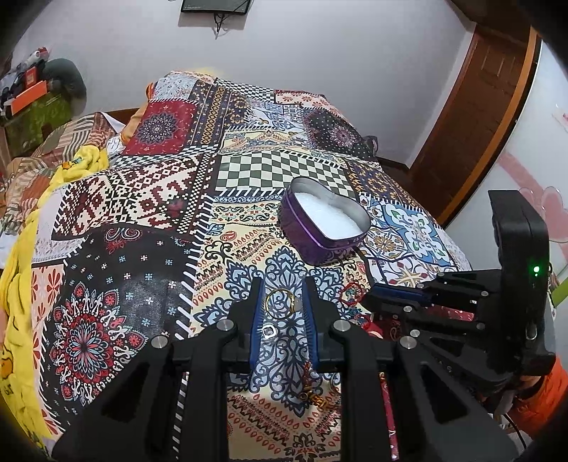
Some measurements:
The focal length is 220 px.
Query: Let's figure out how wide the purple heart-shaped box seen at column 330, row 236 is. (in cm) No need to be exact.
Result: 8 cm.
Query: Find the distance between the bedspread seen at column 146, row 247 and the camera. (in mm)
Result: 159 mm.
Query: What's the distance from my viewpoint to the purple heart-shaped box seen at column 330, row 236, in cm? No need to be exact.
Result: 19 cm.
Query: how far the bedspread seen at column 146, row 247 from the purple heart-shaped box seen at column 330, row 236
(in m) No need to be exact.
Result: 0.16 m.
